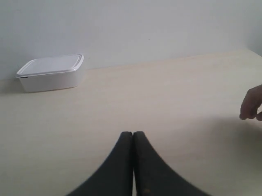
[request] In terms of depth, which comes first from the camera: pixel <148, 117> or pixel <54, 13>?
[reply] Pixel <148, 117>.
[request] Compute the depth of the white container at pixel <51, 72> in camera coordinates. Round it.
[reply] Around 23 inches.
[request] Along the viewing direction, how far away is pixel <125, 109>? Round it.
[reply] 19 inches, roughly.
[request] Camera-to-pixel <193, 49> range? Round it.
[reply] It's roughly 28 inches from the lens.
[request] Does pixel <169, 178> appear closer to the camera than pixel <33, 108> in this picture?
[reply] yep
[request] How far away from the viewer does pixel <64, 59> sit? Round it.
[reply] 26 inches.
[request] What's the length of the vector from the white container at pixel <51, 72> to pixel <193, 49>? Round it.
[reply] That's roughly 19 inches.
